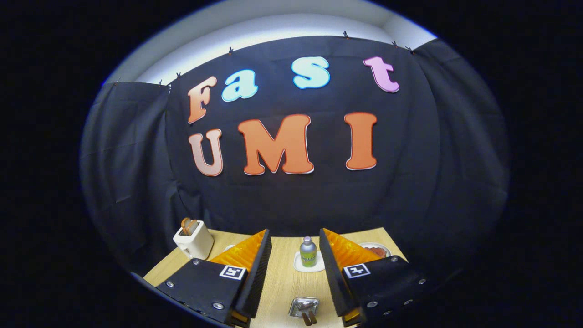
Query: need distance the point at (349, 164) to the white toaster @ (193, 240)
Not visible? Then just say 'can't see it'.
Result: My estimate is 0.810m.
Query: Estimate how far the point at (280, 108) lies from the white plate @ (383, 247) in the physical scene. Not visible? Then just say 'can't see it'.
Result: About 0.855m, straight-line.
Query: Let me know the depth of the point at (249, 211).
Result: The point at (249, 211) sits about 0.821m away.
Query: Is the separation between the light wooden table @ (279, 277) and the camera under 0.9m? Return a boolean. Not visible? Then just say 'can't see it'.
Result: true
Query: Less than 0.5m from the camera: is that where the point at (208, 161) is? Return a boolean.
Result: false
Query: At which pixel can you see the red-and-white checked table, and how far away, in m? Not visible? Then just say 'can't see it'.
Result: can't see it
